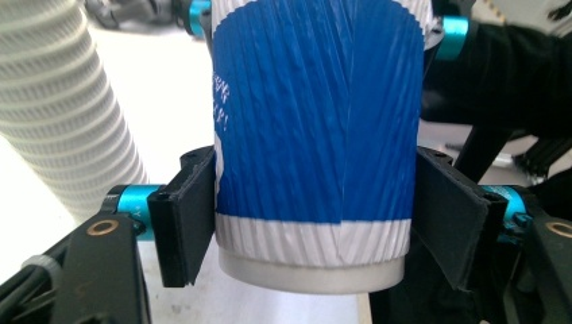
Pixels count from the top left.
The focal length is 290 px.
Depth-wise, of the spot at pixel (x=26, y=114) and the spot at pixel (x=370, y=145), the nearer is the spot at pixel (x=370, y=145).
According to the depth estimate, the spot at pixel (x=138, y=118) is 40.8 centimeters from the camera.
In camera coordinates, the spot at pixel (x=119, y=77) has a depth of 46.7 centimeters.
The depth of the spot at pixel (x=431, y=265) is 34.8 centimeters.
